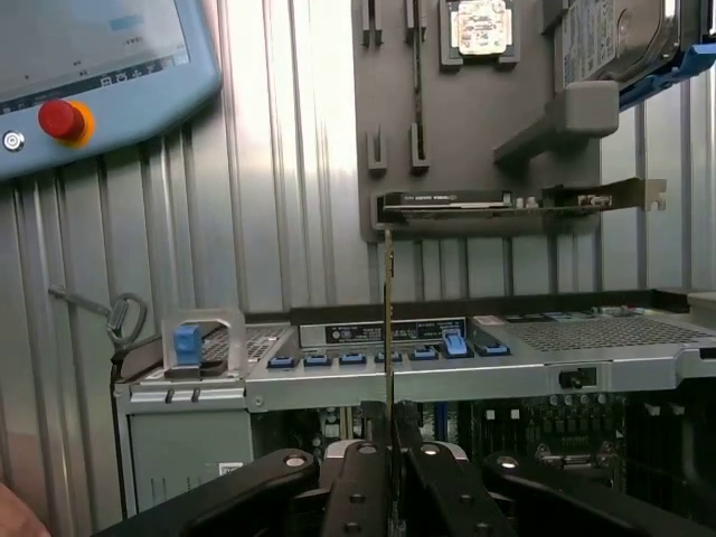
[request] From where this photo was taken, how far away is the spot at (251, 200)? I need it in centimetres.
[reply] 38.7cm
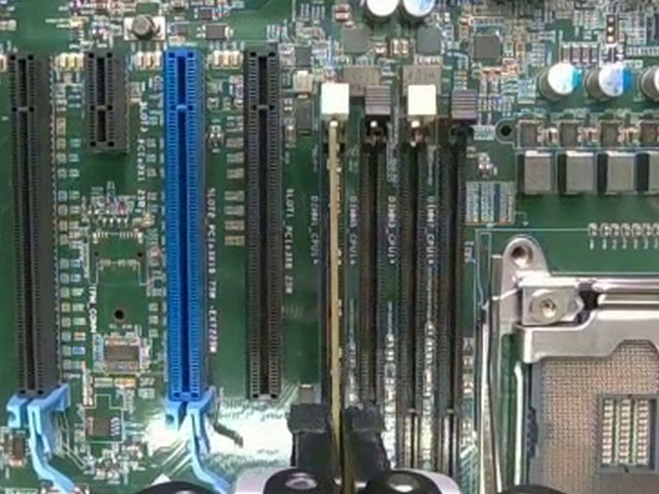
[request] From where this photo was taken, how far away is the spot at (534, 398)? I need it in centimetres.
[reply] 19.4cm
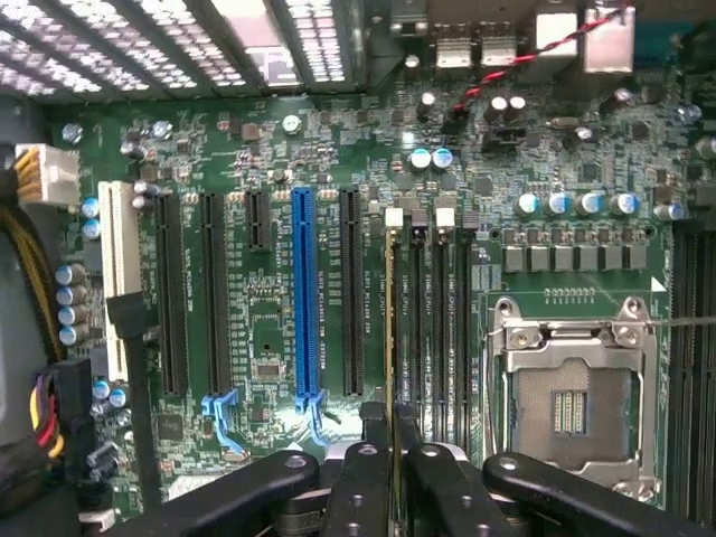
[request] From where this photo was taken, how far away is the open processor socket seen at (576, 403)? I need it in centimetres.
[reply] 19.3cm
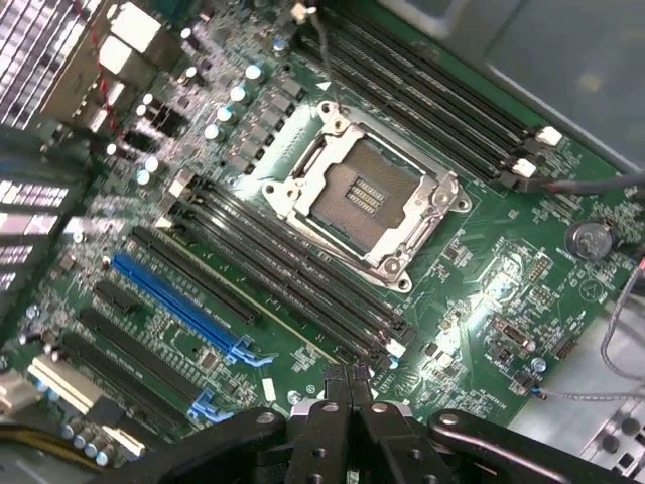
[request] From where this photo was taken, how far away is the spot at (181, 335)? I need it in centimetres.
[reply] 24.1cm
